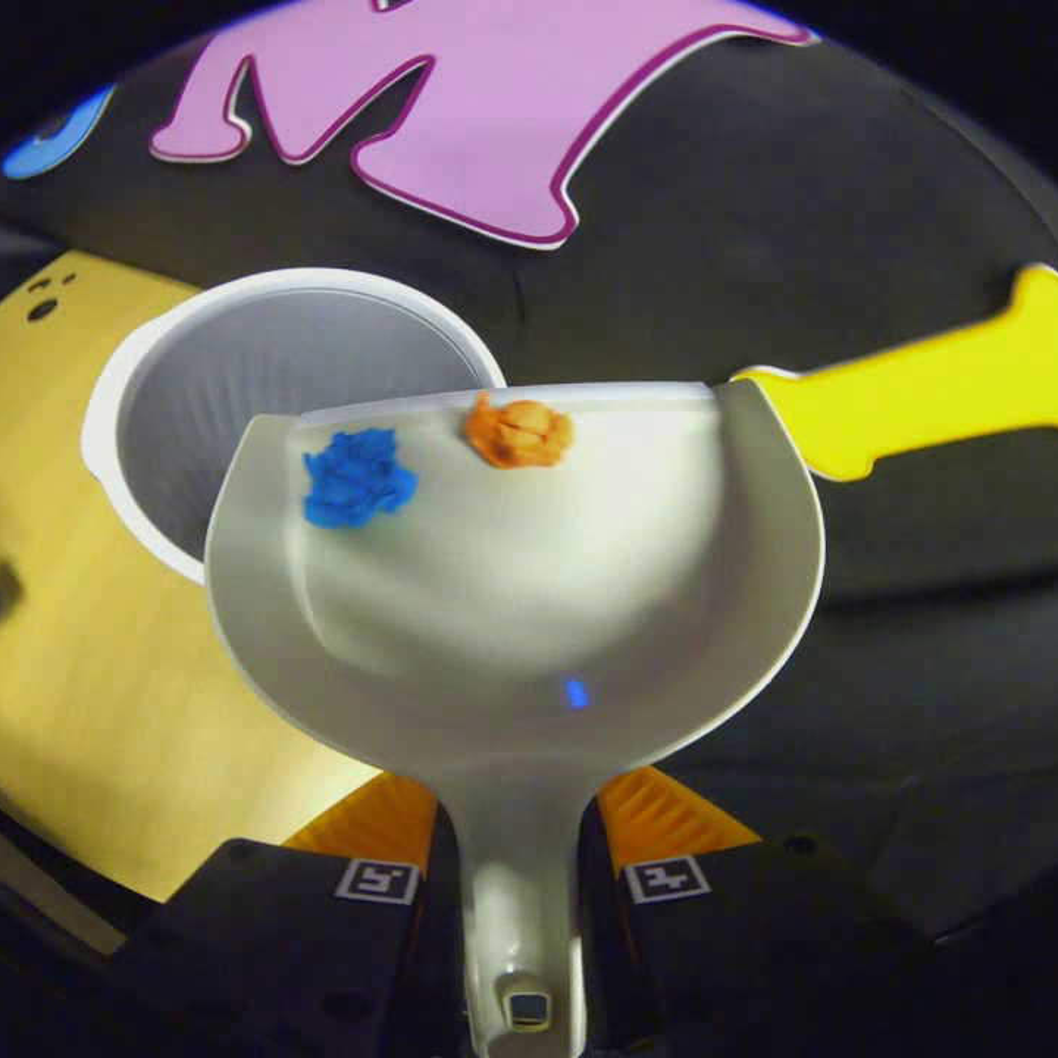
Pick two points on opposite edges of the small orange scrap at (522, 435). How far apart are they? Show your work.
True size ≈ 4.3 cm
Opposite edges: (467, 426), (571, 443)
Apparent size = √((571 - 467)² + (443 - 426)²) = 105 px
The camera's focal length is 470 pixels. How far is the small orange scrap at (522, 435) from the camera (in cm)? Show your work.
Distance = focal length × true size / apparent size = 470 × 4.3 / 105 = 19.2 cm
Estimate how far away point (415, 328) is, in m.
0.279
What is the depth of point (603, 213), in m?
0.193
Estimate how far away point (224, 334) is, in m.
0.224
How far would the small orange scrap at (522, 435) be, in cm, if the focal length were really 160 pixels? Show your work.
Distance = focal length × true size / apparent size = 160 × 4.3 / 105 = 6.6 cm
